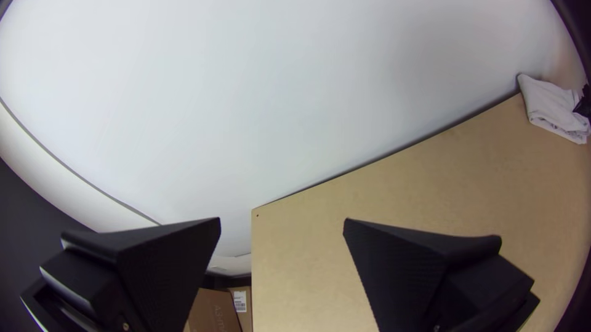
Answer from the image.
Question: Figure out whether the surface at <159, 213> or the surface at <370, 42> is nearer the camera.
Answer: The surface at <370, 42>.

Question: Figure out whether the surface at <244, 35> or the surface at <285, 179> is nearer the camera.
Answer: The surface at <244, 35>.

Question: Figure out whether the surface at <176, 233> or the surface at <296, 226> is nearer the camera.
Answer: The surface at <176, 233>.

